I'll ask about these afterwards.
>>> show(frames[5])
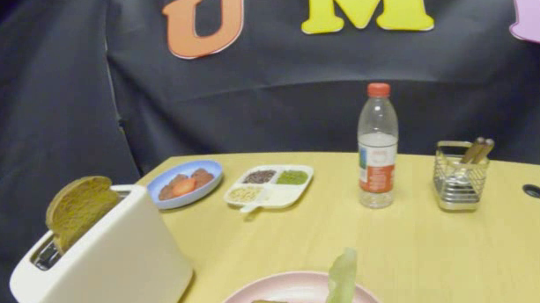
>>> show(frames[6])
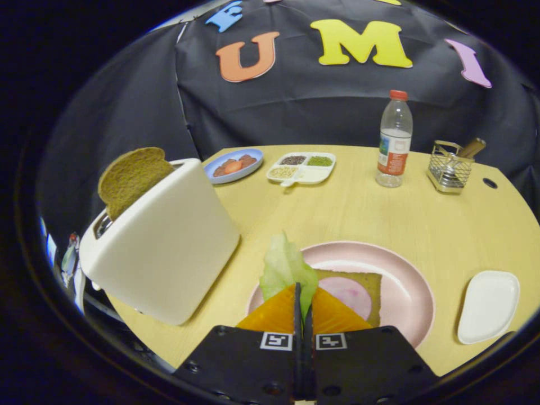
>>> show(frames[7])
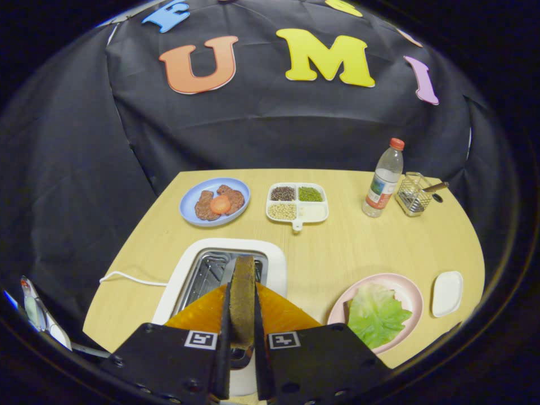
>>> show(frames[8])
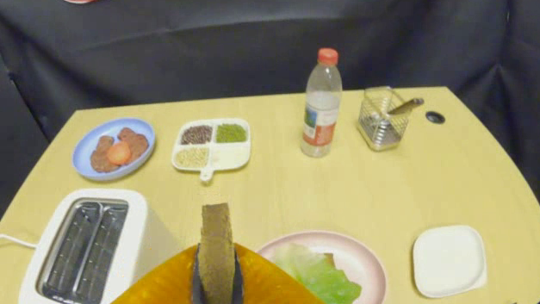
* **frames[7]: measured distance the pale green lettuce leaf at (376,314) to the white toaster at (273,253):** 243mm
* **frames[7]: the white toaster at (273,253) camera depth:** 188mm
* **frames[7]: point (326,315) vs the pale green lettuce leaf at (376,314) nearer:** the pale green lettuce leaf at (376,314)
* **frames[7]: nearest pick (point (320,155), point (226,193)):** point (226,193)
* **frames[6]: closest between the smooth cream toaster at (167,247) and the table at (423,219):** the smooth cream toaster
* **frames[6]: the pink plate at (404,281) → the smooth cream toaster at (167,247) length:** 277mm
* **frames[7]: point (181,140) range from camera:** 659mm
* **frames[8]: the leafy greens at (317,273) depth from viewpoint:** 337mm
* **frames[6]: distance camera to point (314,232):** 282mm
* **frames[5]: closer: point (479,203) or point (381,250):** point (381,250)
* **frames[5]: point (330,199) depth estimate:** 515mm
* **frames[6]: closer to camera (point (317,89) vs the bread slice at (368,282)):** the bread slice at (368,282)
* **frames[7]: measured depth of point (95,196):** 482mm
